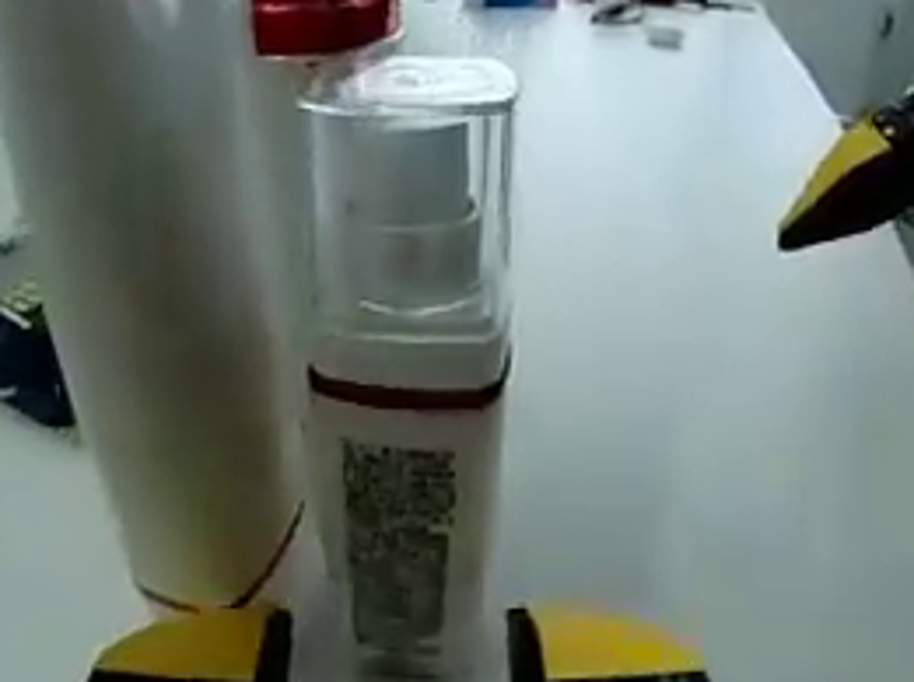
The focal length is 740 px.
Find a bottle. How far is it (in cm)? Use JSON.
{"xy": [411, 131], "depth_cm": 8.6}
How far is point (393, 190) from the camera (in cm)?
8.9
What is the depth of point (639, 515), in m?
0.183
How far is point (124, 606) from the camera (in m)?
0.157
